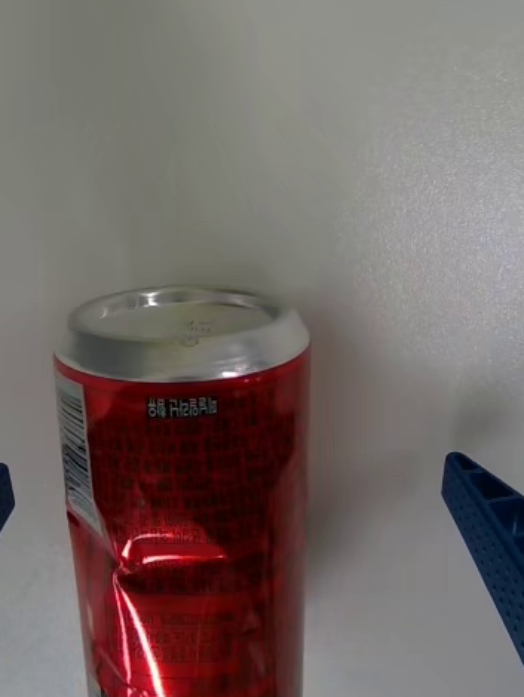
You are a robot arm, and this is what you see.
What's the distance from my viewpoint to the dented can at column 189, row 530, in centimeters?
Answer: 10.9 cm
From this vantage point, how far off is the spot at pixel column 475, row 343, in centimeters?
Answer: 14.0 cm
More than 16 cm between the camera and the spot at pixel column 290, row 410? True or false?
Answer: false
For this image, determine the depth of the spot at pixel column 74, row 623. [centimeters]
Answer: 18.0 cm
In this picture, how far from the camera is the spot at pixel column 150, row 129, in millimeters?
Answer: 134 mm
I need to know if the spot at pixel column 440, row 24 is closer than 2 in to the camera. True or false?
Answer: false
